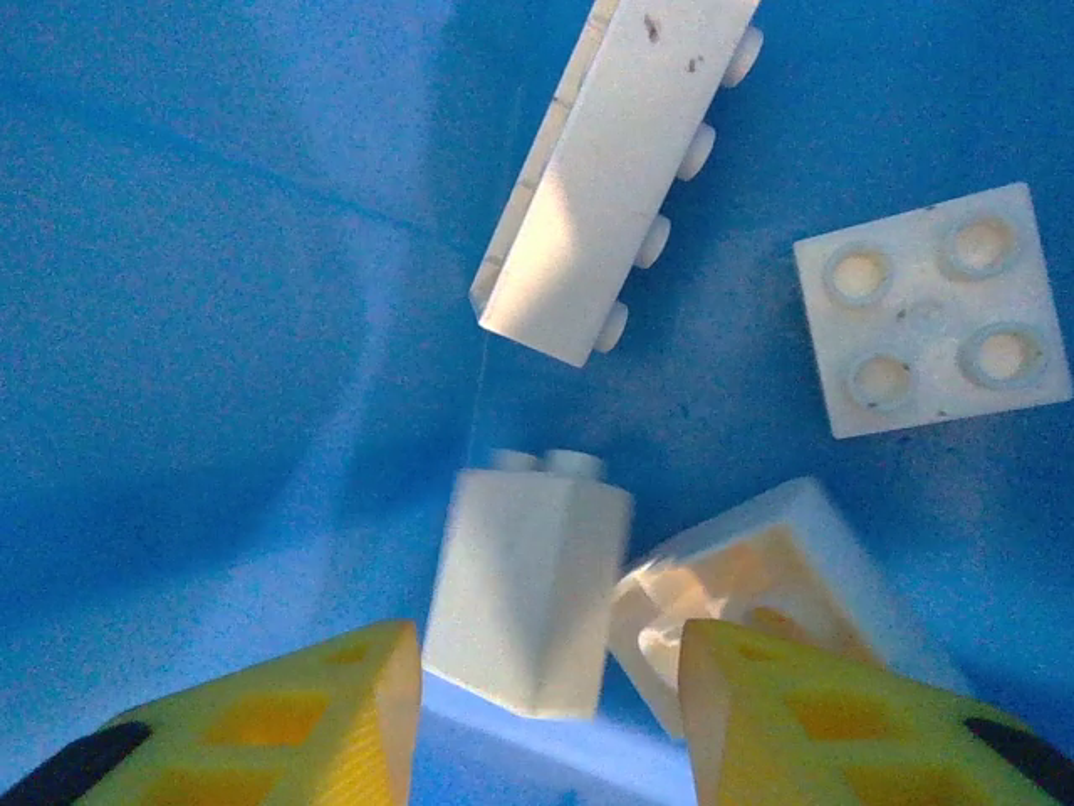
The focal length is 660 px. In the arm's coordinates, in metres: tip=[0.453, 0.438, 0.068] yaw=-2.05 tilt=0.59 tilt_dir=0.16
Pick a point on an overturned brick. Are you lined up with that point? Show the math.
Overturned brick: at (755, 590)
Spot straight below the gripper: (580, 625)
Gap right in the picture ~ 0.028 m
Gap up in the picture ~ 0.008 m
Picture right, in the arm's axes = (cos(yaw), sin(yaw)) = (cos(-2.05), sin(-2.05)) = (-0.461, -0.887)
Picture up, in the arm's axes = (-sin(yaw), cos(yaw)) = (0.887, -0.461)
Move = gap right * picture right + gap up * picture up = 0.028 * (-0.461, -0.887) + 0.008 * (0.887, -0.461) = (-0.006, -0.029) m
Target = tip + move = (0.453, 0.438) + (-0.006, -0.029) = (0.447, 0.409) m
Length of the move = sqrt((-0.006)**2 + (-0.029)**2) = 0.030 m
Lined up (within 0.02 m)? 0.030 >= 0.02, so no
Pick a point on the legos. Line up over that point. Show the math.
Legos: at (611, 177)
Spot straight below the gripper: (580, 625)
Gap right in the picture ~ 0.006 m
Gap up in the picture ~ 0.071 m
Picture right, in the arm's axes = (cos(yaw), sin(yaw)) = (cos(-2.05), sin(-2.05)) = (-0.461, -0.887)
Picture up, in the arm's axes = (-sin(yaw), cos(yaw)) = (0.887, -0.461)
Move = gap right * picture right + gap up * picture up = 0.006 * (-0.461, -0.887) + 0.071 * (0.887, -0.461) = (0.060, -0.038) m
Target = tip + move = (0.453, 0.438) + (0.060, -0.038) = (0.513, 0.400) m
Length of the move = sqrt(0.060**2 + (-0.038)**2) = 0.071 m
Lined up before the move (within 0.02 m)? 0.071 >= 0.02, so no
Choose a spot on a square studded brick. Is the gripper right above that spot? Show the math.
Square studded brick: at (932, 311)
Spot straight below the gripper: (580, 625)
Gap right in the picture ~ 0.052 m
Gap up in the picture ~ 0.048 m
Picture right, in the arm's axes = (cos(yaw), sin(yaw)) = (cos(-2.05), sin(-2.05)) = (-0.461, -0.887)
Picture up, in the arm's axes = (-sin(yaw), cos(yaw)) = (0.887, -0.461)
Move = gap right * picture right + gap up * picture up = 0.052 * (-0.461, -0.887) + 0.048 * (0.887, -0.461) = (0.019, -0.068) m
Target = tip + move = (0.453, 0.438) + (0.019, -0.068) = (0.472, 0.370) m
Length of the move = sqrt(0.019**2 + (-0.068)**2) = 0.071 m
Lined up (within 0.02 m)? 0.071 >= 0.02, so no
